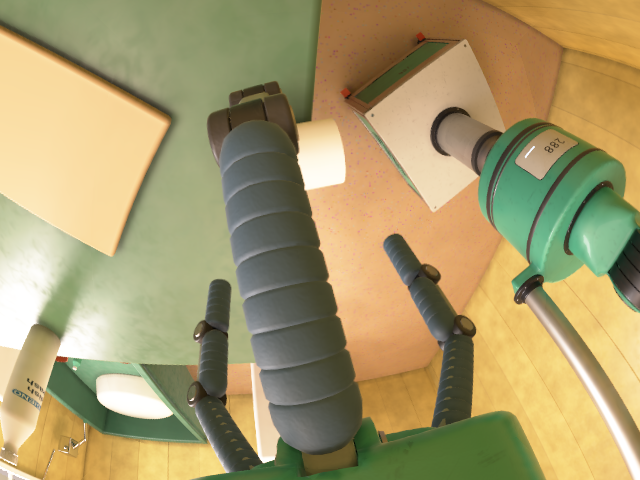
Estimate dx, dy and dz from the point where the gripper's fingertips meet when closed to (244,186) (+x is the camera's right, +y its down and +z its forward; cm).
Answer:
(0.3, 0.2, -12.7)

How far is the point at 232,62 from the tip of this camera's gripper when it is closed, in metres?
0.17

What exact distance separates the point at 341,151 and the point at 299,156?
0.118 feet

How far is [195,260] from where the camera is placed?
35.2 centimetres

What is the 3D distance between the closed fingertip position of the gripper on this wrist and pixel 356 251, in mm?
1498

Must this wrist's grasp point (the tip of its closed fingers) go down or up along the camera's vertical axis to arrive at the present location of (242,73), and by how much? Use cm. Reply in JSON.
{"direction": "up", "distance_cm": 14.5}

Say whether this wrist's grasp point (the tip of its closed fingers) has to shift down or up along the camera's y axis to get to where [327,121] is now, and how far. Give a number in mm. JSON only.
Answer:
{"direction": "up", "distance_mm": 95}

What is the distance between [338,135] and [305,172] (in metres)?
0.04

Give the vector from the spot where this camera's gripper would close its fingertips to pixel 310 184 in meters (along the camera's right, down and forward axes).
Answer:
(0.007, -0.039, 0.083)

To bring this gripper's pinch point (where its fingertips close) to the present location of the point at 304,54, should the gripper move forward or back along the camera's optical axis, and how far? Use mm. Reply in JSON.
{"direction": "forward", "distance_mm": 61}

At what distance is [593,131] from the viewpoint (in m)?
1.01

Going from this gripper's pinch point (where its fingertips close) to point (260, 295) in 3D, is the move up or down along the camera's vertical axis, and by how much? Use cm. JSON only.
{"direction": "down", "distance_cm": 2.0}

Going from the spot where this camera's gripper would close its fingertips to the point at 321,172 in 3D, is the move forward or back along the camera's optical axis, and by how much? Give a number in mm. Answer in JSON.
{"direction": "forward", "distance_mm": 72}

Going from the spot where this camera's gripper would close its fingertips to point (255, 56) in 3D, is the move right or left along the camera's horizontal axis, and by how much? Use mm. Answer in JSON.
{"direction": "left", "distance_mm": 44}

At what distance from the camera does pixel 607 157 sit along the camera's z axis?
14.42 inches

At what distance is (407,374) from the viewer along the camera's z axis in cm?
282.2

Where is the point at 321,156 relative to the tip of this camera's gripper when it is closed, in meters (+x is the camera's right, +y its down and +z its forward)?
(0.017, -0.059, 0.064)

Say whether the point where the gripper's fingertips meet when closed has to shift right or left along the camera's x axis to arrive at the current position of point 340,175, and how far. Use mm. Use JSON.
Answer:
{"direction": "right", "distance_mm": 34}

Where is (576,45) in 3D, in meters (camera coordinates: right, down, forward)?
(1.394, -1.057, 0.879)

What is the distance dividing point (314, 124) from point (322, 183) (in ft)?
0.18
